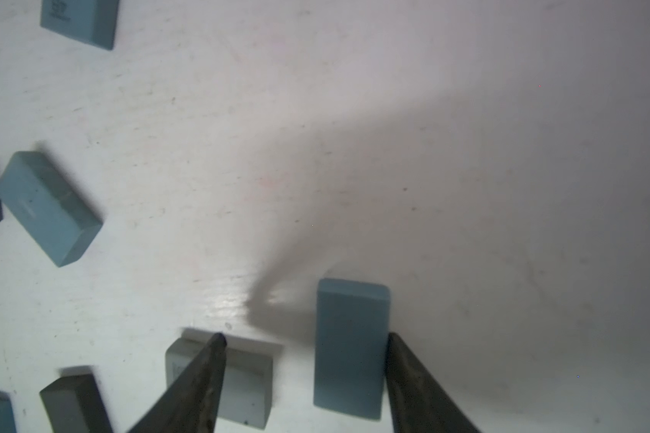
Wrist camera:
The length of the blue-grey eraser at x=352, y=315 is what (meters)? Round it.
0.05 meters
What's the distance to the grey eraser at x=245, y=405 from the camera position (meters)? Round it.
0.10 meters
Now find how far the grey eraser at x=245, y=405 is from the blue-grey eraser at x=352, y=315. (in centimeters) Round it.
6 centimeters
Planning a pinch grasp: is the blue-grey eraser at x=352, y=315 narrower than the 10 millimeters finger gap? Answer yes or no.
no
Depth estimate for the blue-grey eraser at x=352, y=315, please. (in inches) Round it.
3 inches
